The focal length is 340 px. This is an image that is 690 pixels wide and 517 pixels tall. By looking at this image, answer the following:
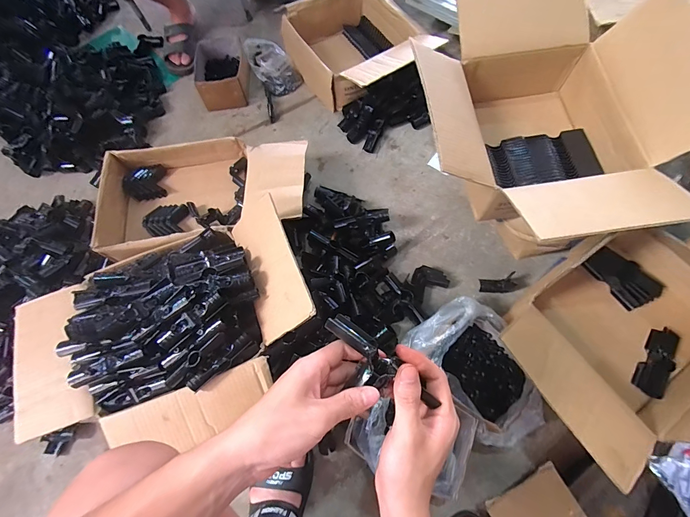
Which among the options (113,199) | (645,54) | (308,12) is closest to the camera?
(645,54)

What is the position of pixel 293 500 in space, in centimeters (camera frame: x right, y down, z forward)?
(-9.2, 43.4, 60.9)

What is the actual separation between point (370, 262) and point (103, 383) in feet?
1.796

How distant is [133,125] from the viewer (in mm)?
970

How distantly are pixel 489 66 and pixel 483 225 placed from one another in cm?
35.4

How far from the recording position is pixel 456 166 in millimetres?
549

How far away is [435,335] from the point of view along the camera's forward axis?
2.151 ft

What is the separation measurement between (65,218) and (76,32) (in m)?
0.842

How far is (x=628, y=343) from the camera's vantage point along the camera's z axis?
0.676m

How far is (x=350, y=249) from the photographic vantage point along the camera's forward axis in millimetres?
777

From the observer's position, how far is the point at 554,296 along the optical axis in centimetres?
71.8

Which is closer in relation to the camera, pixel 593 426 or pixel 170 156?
pixel 593 426

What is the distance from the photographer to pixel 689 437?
493 mm

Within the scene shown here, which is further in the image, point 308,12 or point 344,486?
point 308,12

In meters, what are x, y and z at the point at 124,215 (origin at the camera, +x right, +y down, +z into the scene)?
(-0.553, -0.107, 0.851)

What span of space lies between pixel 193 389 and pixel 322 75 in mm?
850

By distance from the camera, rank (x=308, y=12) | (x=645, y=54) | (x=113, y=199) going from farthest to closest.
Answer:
(x=308, y=12)
(x=113, y=199)
(x=645, y=54)

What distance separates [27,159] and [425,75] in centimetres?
108.8

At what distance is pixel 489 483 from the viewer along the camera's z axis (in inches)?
25.38

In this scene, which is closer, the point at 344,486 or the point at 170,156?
the point at 344,486

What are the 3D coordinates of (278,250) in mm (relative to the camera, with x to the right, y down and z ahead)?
(-121, -14, 619)

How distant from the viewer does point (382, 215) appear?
0.785m

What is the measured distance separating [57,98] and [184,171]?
39.4 centimetres
